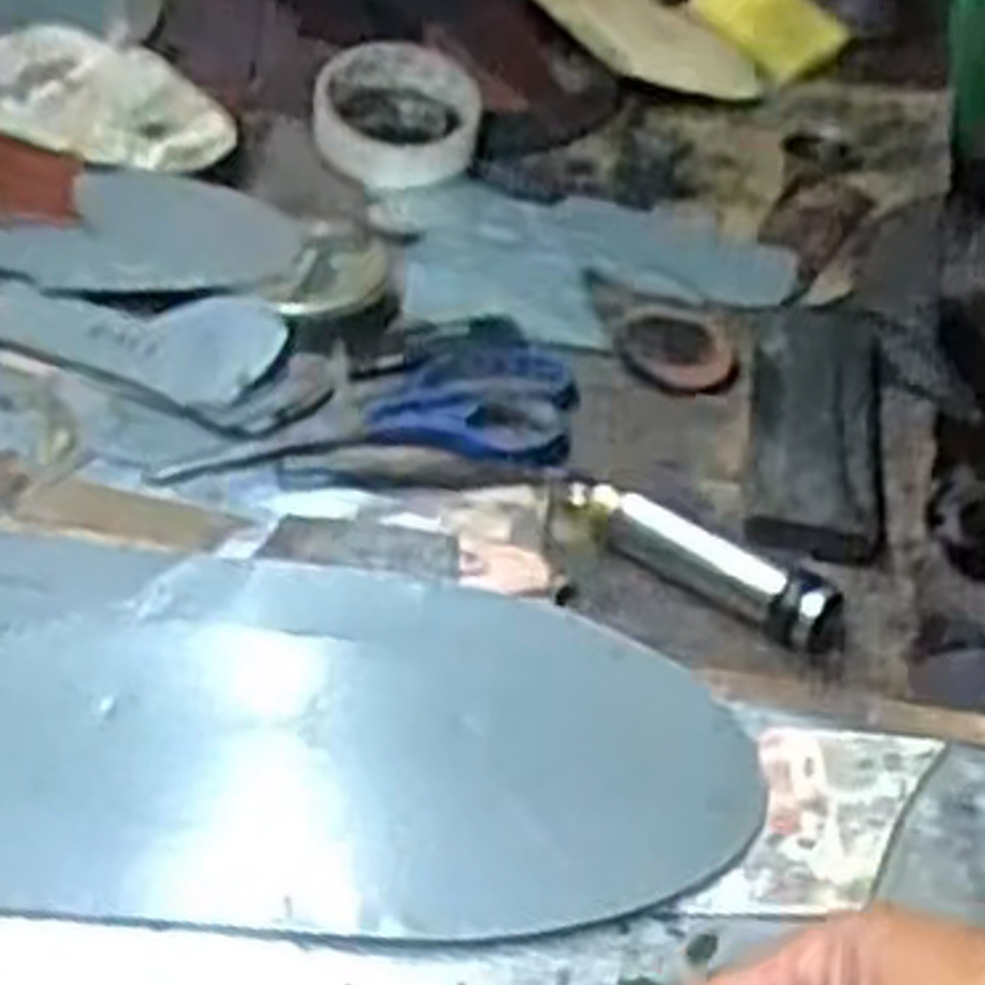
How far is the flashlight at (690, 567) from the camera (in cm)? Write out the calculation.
Opposite edges: (560, 490), (842, 631)
True span ≈ 11.8 cm
Span in pixels = √((842 − 560)² + (631 − 490)²) = 315 px
Focal length ≈ 1750 px
Distance from the camera = focal length × true span ÷ span in pixels = 1750 × 11.8 ÷ 315 = 65.6 cm
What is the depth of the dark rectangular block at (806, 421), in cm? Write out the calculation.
Opposite edges: (815, 309), (815, 560)
True span ≈ 10.6 cm
Span in pixels = 560 − 309 = 251 px
Distance from the camera = focal length × true span ÷ span in pixels = 1750 × 10.6 ÷ 251 = 73.9 cm
